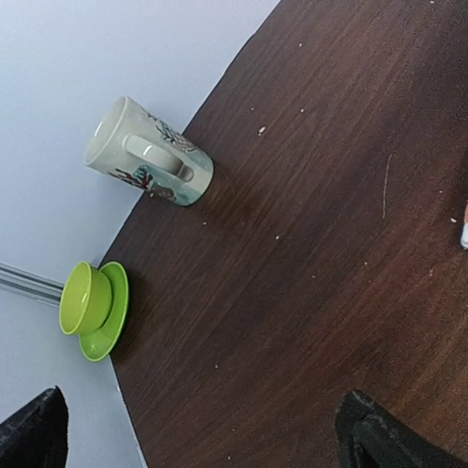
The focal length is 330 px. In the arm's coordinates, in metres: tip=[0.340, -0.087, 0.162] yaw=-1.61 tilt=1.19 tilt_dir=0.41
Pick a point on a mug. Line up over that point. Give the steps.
Mug: at (151, 157)
Going straight down, the gripper lands at: (367, 407)
Offset right in the picture ≈ -0.105 m
Offset up in the picture ≈ 0.219 m
Picture right, in the arm's axes = (cos(yaw), sin(yaw)) = (cos(-1.61), sin(-1.61)) = (-0.039, -0.999)
Picture up, in the arm's axes = (-sin(yaw), cos(yaw)) = (0.999, -0.039)
Move = offset right · picture right + offset up · picture up = -0.105 · (-0.039, -0.999) + 0.219 · (0.999, -0.039) = (0.223, 0.096) m
New position = tip + move = (0.340, -0.087) + (0.223, 0.096) = (0.563, 0.009) m
Length of the move = √(0.223² + 0.096²) = 0.243 m
Lined up to begin with (within 0.02 m)? 0.243 ≥ 0.02, so no
